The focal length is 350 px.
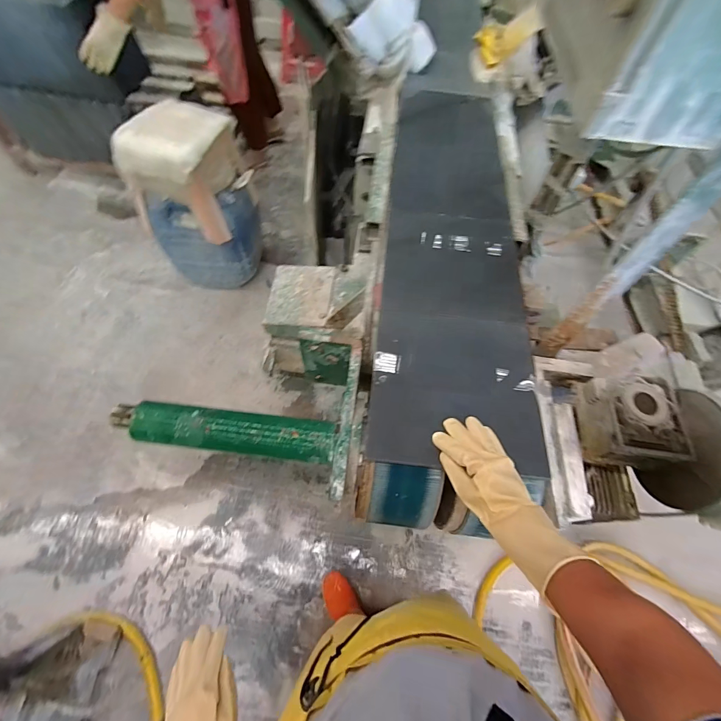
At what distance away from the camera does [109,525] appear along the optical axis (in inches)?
44.71

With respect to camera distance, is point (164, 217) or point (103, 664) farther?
point (164, 217)

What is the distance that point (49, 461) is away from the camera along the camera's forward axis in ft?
3.978

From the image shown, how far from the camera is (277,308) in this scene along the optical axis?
115.8 centimetres

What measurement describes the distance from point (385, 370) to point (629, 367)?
2.030 feet

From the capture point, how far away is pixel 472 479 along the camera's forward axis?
505 millimetres

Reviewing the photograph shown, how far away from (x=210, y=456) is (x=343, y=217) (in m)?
1.281

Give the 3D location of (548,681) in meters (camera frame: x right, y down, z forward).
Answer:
(0.555, 0.947, 1.020)

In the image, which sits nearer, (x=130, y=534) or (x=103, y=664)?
(x=103, y=664)

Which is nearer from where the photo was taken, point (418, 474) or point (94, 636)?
point (418, 474)

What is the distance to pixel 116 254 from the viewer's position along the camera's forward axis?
5.192 ft

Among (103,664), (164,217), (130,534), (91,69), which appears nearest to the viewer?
(103,664)

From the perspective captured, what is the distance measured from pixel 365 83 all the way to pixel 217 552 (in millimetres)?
1730

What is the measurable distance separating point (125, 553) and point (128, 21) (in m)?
1.943

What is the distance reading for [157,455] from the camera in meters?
1.238

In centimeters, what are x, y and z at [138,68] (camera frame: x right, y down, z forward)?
(-98.0, -128.9, 152.6)

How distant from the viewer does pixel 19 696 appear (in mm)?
731

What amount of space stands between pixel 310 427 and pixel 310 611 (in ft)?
2.448

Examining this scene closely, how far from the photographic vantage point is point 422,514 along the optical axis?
599 millimetres

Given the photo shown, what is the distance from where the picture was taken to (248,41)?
64.47 inches

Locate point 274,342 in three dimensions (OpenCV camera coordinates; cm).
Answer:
(-30.1, -6.3, 121.7)

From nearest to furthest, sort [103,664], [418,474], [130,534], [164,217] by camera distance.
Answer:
[418,474], [103,664], [130,534], [164,217]

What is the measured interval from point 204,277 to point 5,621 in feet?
4.245
